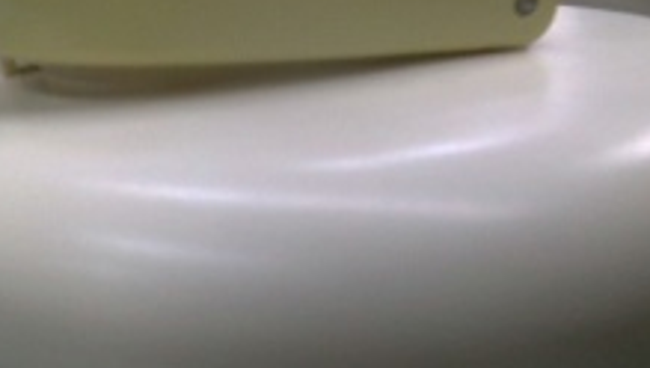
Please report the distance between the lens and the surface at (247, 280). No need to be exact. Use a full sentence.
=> The surface at (247, 280) has a depth from the camera of 4 cm.
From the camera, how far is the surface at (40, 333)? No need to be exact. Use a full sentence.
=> The surface at (40, 333) has a depth from the camera of 4 cm.
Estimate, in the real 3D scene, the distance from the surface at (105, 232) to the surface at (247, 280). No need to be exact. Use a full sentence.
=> A straight line from the surface at (105, 232) to the surface at (247, 280) would be 1 cm long.
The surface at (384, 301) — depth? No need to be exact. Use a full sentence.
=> Looking through the camera, the surface at (384, 301) is about 4 cm away.
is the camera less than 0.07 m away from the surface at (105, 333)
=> yes
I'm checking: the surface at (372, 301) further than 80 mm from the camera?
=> no
